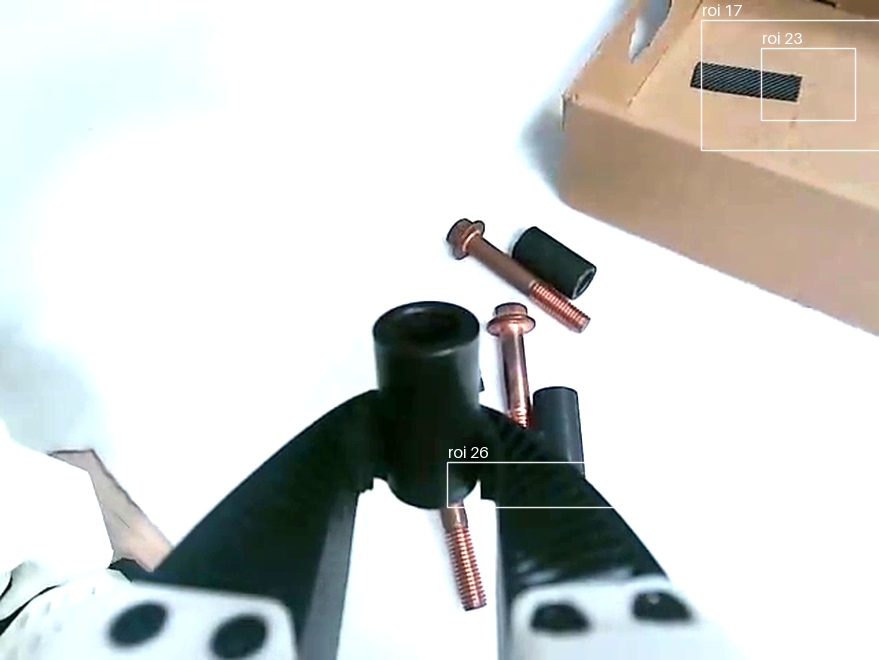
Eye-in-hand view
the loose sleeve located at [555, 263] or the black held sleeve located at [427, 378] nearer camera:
the black held sleeve
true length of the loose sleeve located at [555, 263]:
3.8 centimetres
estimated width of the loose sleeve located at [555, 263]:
1.8 centimetres
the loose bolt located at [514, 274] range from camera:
27.5 centimetres
